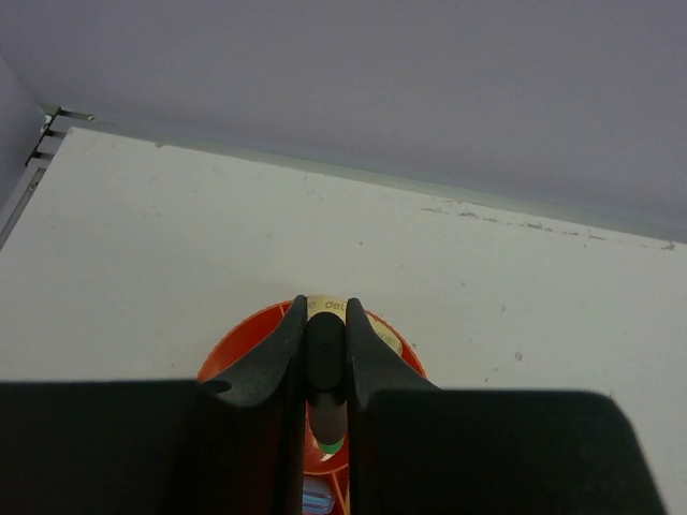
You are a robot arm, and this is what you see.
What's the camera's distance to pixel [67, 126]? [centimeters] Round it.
43 cm.
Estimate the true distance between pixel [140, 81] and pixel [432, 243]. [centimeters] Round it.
32 cm.
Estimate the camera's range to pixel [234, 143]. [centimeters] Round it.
45 cm.
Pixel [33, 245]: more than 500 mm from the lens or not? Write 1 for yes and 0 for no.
0
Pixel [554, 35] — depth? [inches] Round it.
12 in.
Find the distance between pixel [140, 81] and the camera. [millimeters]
390 mm.
